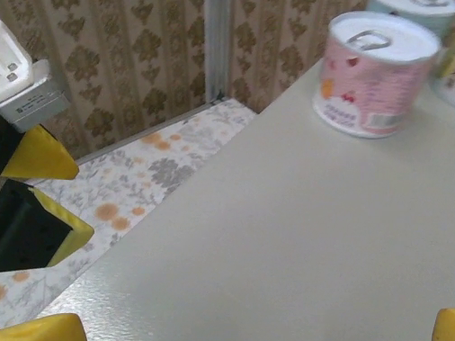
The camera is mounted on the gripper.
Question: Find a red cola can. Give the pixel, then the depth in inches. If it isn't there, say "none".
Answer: none

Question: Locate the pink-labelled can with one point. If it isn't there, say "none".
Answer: 374,73

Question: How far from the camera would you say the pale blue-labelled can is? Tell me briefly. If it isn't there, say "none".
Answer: Approximately 11.7 inches.

